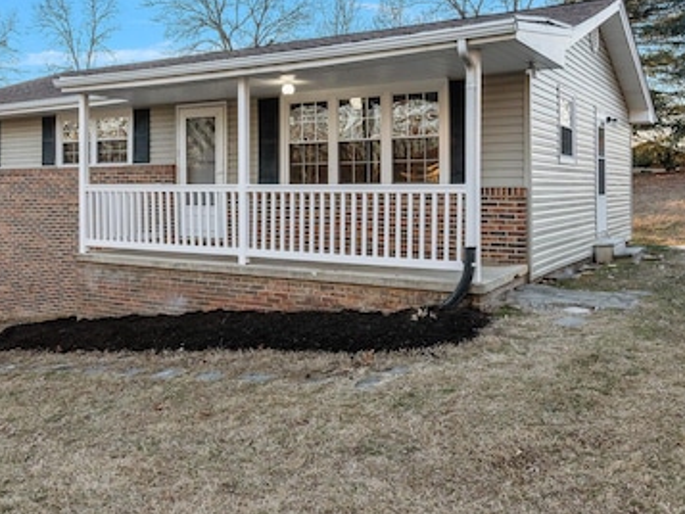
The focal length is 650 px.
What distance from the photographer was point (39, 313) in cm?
1063

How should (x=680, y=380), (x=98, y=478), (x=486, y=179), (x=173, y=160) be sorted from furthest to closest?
(x=173, y=160) → (x=486, y=179) → (x=680, y=380) → (x=98, y=478)

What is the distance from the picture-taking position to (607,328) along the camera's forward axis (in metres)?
6.27

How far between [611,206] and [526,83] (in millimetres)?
5465

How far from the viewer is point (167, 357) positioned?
6502 millimetres

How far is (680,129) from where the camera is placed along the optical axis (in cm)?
2782

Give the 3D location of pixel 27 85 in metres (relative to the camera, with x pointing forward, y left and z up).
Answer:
(14.52, 7.43, 4.04)

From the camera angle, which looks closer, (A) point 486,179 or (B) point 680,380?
(B) point 680,380

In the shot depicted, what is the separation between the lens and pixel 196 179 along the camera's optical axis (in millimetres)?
10346

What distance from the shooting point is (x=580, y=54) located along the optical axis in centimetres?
991

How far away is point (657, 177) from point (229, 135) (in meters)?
25.6

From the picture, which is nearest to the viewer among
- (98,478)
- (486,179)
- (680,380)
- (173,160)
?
(98,478)

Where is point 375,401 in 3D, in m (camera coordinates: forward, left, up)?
(4.60, -0.21, -0.99)

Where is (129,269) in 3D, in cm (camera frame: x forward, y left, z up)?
(892, 299, -17)

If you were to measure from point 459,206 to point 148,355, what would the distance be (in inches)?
138

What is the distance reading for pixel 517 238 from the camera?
8.00 meters

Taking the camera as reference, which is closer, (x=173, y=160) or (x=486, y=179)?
(x=486, y=179)

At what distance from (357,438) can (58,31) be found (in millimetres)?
33047

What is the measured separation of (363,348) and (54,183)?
22.7 feet

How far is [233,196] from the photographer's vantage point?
8.53 m

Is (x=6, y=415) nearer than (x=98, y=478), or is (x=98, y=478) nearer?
(x=98, y=478)

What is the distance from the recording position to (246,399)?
16.0 ft

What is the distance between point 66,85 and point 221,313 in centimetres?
414
